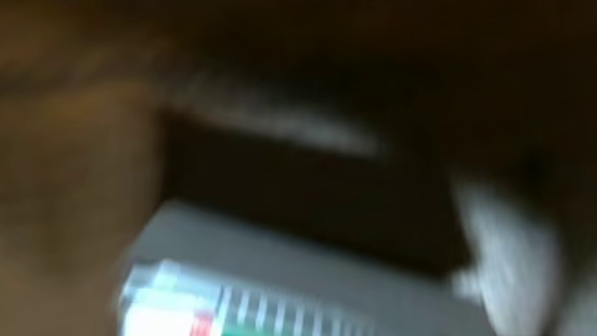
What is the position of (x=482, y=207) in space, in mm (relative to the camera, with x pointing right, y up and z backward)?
(27, -6, -89)

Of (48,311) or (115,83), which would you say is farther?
(48,311)

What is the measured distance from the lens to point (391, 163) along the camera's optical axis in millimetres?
88

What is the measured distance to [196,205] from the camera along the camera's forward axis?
0.096m

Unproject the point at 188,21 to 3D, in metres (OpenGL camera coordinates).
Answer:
(-0.015, 0.020, -0.082)

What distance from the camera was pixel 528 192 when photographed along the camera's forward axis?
0.087m

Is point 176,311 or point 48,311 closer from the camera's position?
point 176,311

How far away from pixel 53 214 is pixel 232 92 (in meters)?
0.041

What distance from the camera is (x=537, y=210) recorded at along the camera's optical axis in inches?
3.46

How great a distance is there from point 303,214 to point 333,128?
0.016 metres

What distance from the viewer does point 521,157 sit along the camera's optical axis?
0.085m

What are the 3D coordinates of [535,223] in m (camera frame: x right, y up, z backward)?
(0.035, -0.008, -0.089)

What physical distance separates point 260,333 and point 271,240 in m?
0.023

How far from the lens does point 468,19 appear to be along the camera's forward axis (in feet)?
0.253

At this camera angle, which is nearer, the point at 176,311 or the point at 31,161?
the point at 176,311

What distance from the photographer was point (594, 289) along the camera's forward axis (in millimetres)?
93

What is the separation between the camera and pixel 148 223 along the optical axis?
99mm

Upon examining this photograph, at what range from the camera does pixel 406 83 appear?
8.2 cm

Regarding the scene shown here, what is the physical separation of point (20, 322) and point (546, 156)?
10.1 centimetres

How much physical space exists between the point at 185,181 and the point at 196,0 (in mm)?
29
